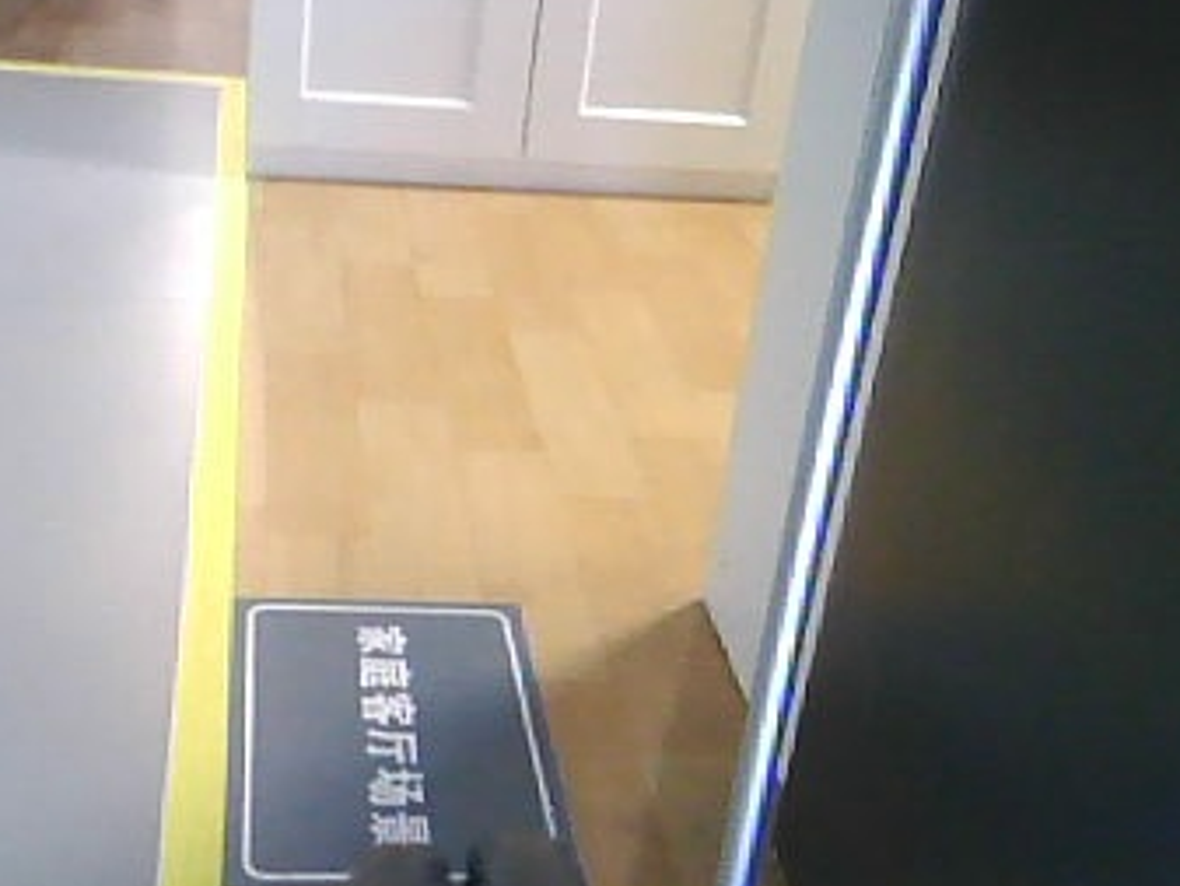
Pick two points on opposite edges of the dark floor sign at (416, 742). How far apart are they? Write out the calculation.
Physical span ≈ 29.7 cm
Endpoints: (232, 742), (544, 742)
Span in pixels = 544 − 232 = 312 px
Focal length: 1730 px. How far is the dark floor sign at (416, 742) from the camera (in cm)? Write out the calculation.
Distance = focal length × physical span ÷ span in pixels = 1730 × 29.7 ÷ 312 = 164.7 cm
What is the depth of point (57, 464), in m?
2.087
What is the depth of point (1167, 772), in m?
0.873
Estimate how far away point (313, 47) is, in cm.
299.2
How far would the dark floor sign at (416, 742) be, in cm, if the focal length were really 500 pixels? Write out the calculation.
Distance = focal length × physical span ÷ span in pixels = 500 × 29.7 ÷ 312 = 47.6 cm
